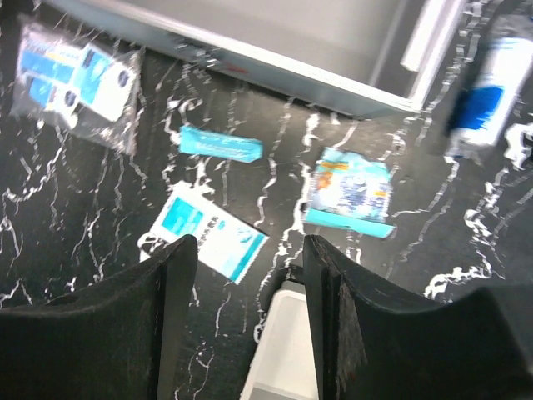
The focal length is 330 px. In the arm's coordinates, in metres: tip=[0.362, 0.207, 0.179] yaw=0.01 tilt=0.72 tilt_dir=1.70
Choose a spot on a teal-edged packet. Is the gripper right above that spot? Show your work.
Teal-edged packet: at (198, 142)
Where the gripper would land: (272, 192)
Error right in the picture ≈ -0.068 m
Error up in the picture ≈ 0.046 m
Picture right, in the arm's axes = (cos(yaw), sin(yaw)) = (cos(0.01), sin(0.01)) = (1.000, 0.010)
Picture up, in the arm's axes = (-sin(yaw), cos(yaw)) = (-0.010, 1.000)
Move = error right × picture right + error up × picture up = -0.068 × (1.000, 0.010) + 0.046 × (-0.010, 1.000) = (-0.068, 0.045) m
Target = tip + move = (0.362, 0.207) + (-0.068, 0.045) = (0.294, 0.252) m
Length of the move = √((-0.068)² + 0.045²) = 0.082 m
Lined up (within 0.02 m)? 0.082 ≥ 0.02, so no
